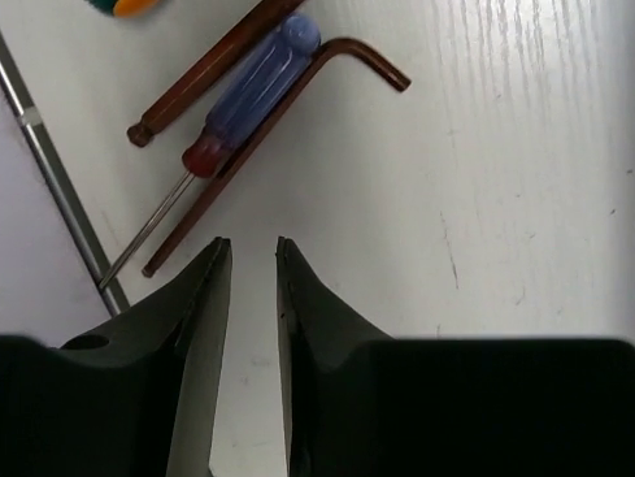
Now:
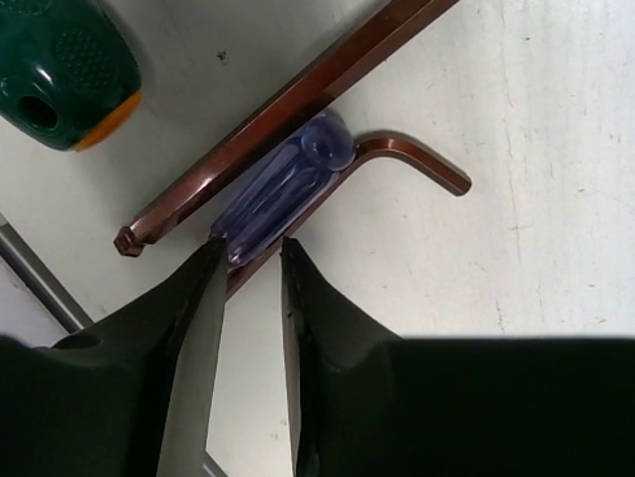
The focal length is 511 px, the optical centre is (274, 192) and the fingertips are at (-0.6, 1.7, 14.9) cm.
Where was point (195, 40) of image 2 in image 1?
out of view
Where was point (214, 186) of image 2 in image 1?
[213, 74]
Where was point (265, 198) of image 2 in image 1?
[250, 84]
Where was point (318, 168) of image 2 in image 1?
[293, 48]
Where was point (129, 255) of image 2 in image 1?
[138, 144]
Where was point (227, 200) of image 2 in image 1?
[222, 89]
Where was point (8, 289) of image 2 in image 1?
[31, 182]
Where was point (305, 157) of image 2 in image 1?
[281, 39]
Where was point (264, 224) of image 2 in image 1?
[249, 109]
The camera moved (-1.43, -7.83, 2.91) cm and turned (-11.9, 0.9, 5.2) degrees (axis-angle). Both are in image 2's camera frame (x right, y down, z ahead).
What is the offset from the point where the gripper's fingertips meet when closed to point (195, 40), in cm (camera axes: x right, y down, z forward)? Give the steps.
Same point in image 1: out of view, so can't triangulate
Depth ~ 13.1 cm
Right of the camera = (x - centre x) * depth / focal length = (195 - 274) * 13.1 / 511 = -2.0 cm
Down from the camera = (y - centre y) * depth / focal length = (40 - 192) * 13.1 / 511 = -3.9 cm
Offset = (right, down, depth) - fingertips = (-2.0, -3.9, 13.1) - (-0.6, 1.7, 14.9) = (-1.4, -5.6, -1.8) cm
Would closing now pinch that exact spot? no
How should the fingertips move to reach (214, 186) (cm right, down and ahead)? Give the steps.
Same point in image 1: (213, 74)
Lens distortion: small
Corrected for the turn = (213, 74) rotated by (11.9, -0.9, -5.2) degrees = (184, -38)
Parallax in y = -38 - 186 = -224 px
Pixels from centre = -38 - 192 = -230 px
Depth = (focal length * move down - pixels from centre * move ahead) / parallax = (511 * (-7.83) - (-230) * 2.91) / (-224) = (-4001.13 - (-669.3)) / (-224) = -3331.83 / (-224) = 14.9 cm
Right of the camera = (x - centre x) * depth / focal length = (214 - 274) * 14.9 / 511 = -1.7 cm
Down from the camera = (y - centre y) * depth / focal length = (186 - 192) * 14.9 / 511 = -0.2 cm
Offset = (right, down, depth) - fingertips = (-1.7, -0.2, 14.9) - (-0.6, 1.7, 14.9) = (-1.1, -1.9, 0.0) cm
Would closing now pinch that exact spot? maybe
